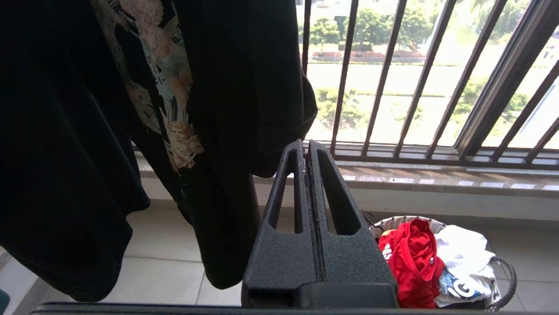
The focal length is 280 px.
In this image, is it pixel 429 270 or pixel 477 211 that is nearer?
pixel 429 270

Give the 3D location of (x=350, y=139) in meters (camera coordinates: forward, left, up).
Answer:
(1.195, -0.299, 0.097)

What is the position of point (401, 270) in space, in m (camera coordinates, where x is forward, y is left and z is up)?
(0.679, -0.293, -0.258)

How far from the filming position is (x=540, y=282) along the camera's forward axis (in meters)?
1.113

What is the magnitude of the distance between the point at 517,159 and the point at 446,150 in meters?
0.268

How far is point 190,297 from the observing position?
113.0cm

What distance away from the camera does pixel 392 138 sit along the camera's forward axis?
117.1 cm

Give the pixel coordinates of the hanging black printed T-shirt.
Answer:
(175, 87)

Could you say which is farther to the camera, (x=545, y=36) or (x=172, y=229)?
(x=172, y=229)

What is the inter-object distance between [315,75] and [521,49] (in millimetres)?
639

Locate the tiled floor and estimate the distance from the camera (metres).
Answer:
(165,271), 1.214 metres

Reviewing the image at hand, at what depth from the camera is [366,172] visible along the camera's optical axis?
1.182 metres

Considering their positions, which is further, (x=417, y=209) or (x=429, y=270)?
(x=417, y=209)

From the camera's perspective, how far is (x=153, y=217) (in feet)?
4.596

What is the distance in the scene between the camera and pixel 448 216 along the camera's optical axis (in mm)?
1256

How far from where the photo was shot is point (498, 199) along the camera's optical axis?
1147 mm

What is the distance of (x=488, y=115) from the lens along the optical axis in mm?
1027

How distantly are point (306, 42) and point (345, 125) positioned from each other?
0.373 meters

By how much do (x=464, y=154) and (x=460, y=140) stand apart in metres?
0.062
